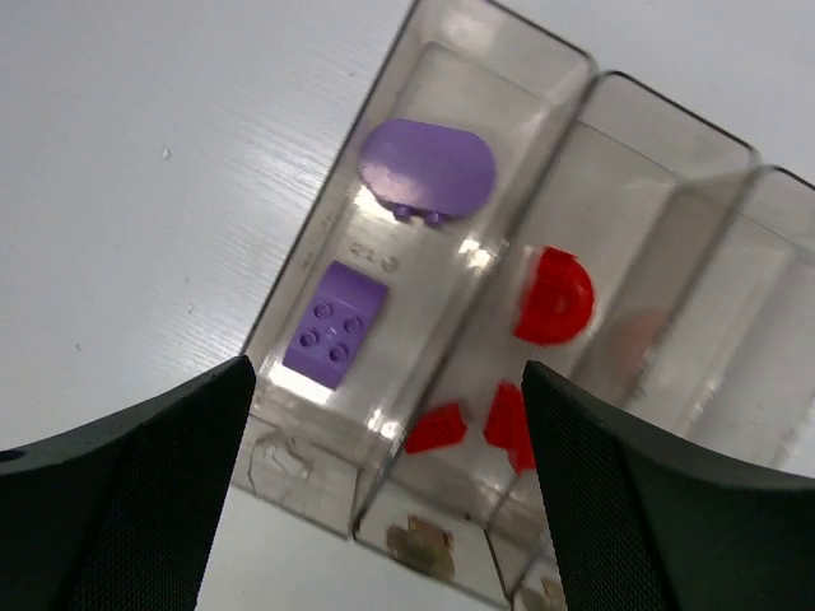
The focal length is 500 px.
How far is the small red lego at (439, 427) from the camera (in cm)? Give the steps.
Actual size: about 3.0 cm
Edge pixels: (408, 438), (462, 420)
Size in the image = sqrt((462 - 408)^2 + (438 - 420)^2) = 57 px
Distance = focal length * actual size / size in the image = 500 * 3.0 / 57 = 26.3 cm
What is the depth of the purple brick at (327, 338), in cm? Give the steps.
Actual size: about 6.0 cm
Edge pixels: (308, 377), (360, 273)
Size in the image = sqrt((360 - 308)^2 + (377 - 273)^2) = 116 px
Distance = focal length * actual size / size in the image = 500 * 6.0 / 116 = 25.9 cm
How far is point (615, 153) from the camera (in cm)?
25.6
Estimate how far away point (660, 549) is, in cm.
6.9
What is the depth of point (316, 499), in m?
0.228
